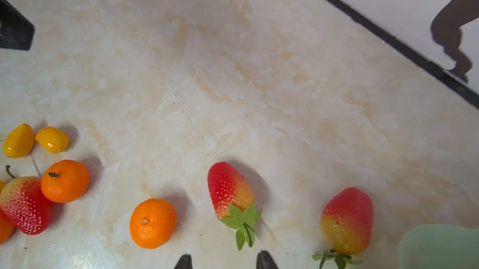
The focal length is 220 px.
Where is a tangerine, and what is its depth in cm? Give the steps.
Location: (154, 217)
Endpoints: (131, 216), (173, 230)
Apparent size = √((173 - 131)² + (230 - 216)²) = 44 px
True size ≈ 4.0 cm
Depth = focal length · true size / apparent size = 220 · 4.0 / 44 = 20.0 cm
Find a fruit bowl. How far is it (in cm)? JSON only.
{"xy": [444, 253], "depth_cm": 15.5}
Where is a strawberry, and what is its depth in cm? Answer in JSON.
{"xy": [24, 204], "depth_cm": 21.7}
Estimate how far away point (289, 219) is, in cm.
21.7
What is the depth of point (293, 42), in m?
0.29
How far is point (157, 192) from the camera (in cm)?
23.7
